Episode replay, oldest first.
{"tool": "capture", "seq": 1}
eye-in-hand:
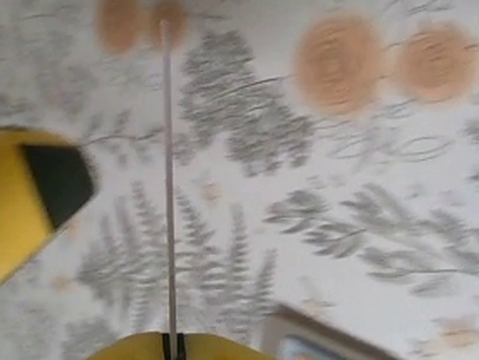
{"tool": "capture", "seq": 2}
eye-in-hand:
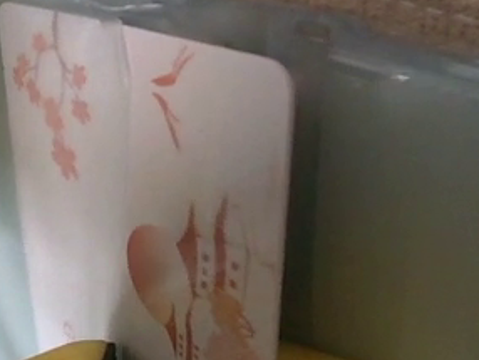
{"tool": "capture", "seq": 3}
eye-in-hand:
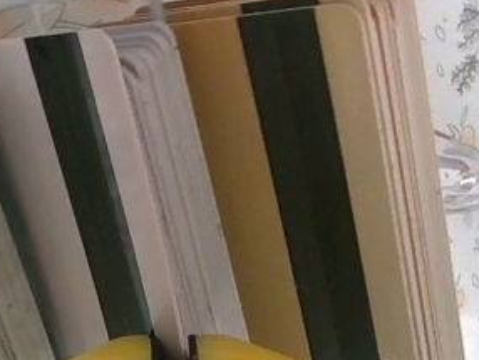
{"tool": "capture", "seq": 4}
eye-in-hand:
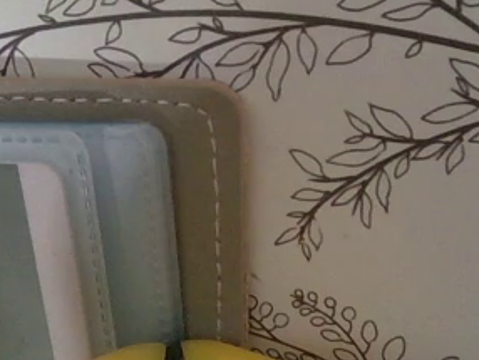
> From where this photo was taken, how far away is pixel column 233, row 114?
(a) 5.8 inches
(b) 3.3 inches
b
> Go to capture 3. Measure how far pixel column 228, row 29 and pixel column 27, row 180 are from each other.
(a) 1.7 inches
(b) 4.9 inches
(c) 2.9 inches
a
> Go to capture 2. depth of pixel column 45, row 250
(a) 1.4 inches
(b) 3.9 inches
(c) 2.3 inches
b
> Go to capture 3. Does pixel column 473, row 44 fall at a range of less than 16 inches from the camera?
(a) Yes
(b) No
a
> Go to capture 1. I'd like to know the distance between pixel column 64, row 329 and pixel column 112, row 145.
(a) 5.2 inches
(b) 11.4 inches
a
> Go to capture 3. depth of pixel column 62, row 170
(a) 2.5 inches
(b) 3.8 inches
b
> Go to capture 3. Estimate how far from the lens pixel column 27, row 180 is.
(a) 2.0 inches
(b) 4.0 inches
b
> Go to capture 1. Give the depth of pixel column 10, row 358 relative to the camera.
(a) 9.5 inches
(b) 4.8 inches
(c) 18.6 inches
c
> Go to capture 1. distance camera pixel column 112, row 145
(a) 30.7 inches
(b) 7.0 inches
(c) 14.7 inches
c
